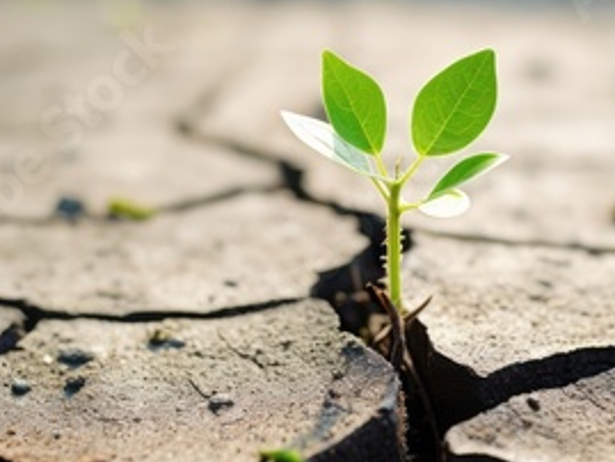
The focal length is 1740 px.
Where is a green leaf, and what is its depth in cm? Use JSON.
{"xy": [456, 106], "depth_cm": 43.7}
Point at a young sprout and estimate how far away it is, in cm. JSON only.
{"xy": [430, 140], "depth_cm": 44.1}
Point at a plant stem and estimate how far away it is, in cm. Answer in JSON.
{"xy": [394, 243], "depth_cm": 44.9}
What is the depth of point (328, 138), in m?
0.441
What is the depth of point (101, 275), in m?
0.513
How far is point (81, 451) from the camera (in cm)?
42.5
